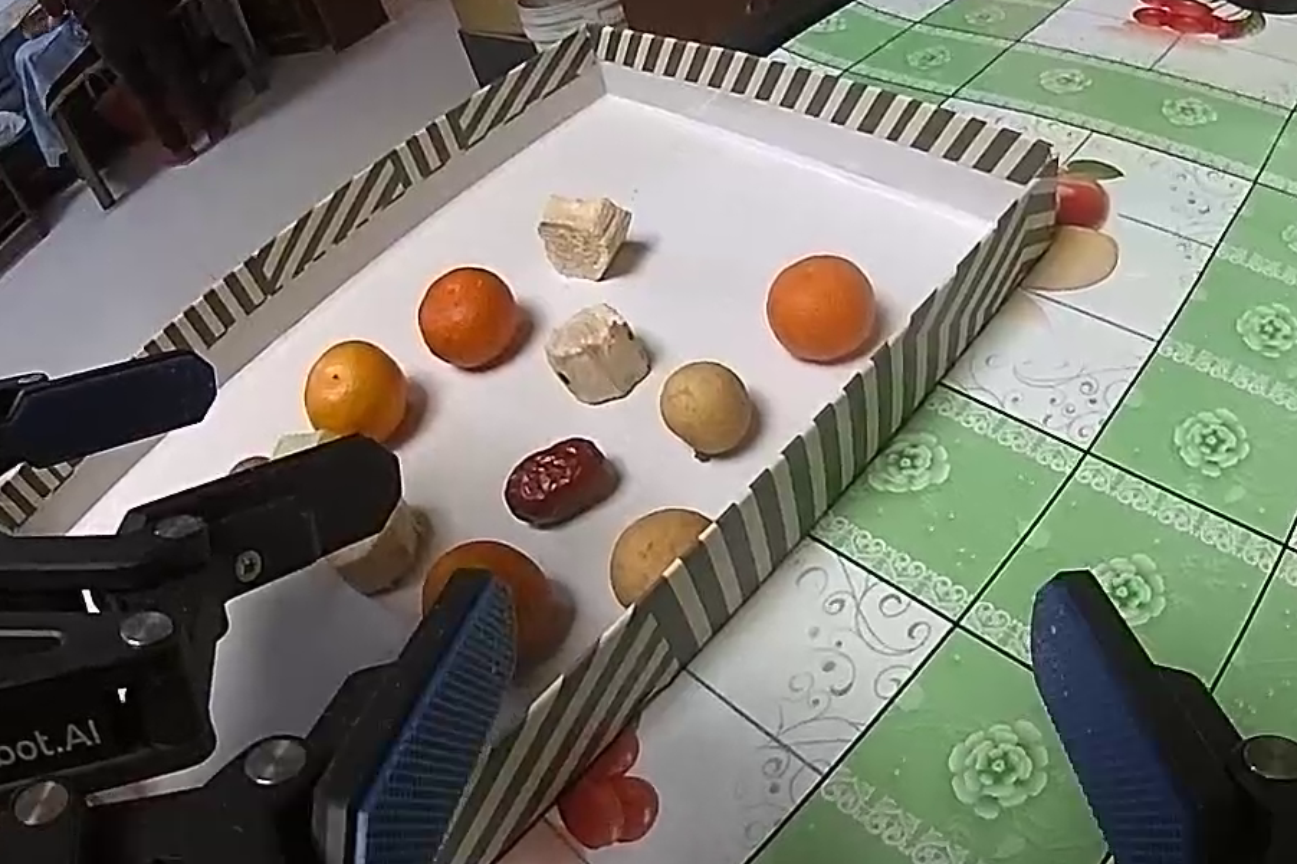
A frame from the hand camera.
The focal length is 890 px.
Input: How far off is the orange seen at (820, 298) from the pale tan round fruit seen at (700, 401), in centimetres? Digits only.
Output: 4.5
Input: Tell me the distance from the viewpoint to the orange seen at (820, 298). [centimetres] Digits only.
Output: 24.2
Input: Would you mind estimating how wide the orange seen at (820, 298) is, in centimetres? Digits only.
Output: 3.1
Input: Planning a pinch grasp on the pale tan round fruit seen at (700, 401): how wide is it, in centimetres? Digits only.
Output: 2.6
